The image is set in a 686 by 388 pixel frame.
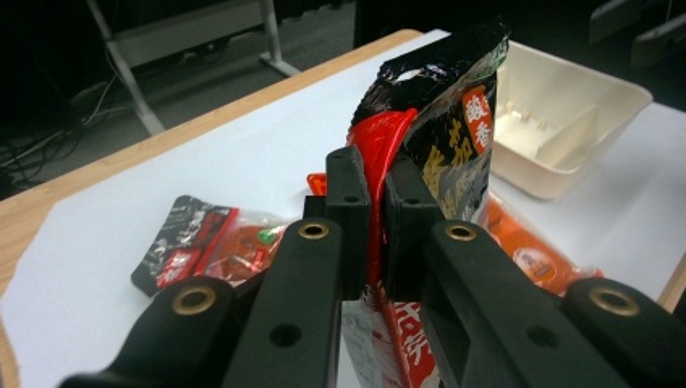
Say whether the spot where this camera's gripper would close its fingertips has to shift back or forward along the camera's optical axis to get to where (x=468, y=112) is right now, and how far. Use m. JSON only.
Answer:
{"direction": "forward", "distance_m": 0.039}

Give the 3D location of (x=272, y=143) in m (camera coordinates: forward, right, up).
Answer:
(0.472, -0.094, 0.069)

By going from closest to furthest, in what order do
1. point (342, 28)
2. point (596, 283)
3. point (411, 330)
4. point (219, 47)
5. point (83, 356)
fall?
1. point (596, 283)
2. point (411, 330)
3. point (83, 356)
4. point (219, 47)
5. point (342, 28)

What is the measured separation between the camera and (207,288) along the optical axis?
0.063 metres

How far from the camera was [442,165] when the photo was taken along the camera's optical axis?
142 mm

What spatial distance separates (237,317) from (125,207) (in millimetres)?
405

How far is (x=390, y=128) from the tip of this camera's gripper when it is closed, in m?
0.018

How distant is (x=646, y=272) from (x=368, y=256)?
14.31 inches

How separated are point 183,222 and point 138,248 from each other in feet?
0.169

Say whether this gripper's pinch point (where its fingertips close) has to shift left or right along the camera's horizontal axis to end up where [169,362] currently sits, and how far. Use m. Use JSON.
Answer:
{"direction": "left", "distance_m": 0.029}

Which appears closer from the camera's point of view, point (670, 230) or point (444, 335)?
point (444, 335)

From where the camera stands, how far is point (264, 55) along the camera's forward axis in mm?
2042

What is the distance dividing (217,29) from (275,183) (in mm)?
1607

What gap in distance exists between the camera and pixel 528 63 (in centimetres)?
44.9

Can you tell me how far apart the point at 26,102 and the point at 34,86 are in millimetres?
129

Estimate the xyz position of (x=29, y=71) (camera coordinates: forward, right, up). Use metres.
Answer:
(1.277, -1.146, 0.449)

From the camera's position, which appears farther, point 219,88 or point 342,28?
point 342,28

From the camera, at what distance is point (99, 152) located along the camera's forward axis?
60.25 inches

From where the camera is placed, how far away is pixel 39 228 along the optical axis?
0.379m

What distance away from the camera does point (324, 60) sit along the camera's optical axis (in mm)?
2040

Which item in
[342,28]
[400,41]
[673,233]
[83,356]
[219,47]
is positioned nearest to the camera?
[83,356]

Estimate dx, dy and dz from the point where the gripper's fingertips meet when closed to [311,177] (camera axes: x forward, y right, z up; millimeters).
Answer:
(275, -39, 14)

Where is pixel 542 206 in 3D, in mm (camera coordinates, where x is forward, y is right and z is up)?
(383, 219, -13)

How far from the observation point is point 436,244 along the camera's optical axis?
73mm

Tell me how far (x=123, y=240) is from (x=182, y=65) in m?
2.017

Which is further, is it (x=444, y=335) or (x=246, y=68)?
(x=246, y=68)

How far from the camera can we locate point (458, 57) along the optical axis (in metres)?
0.133
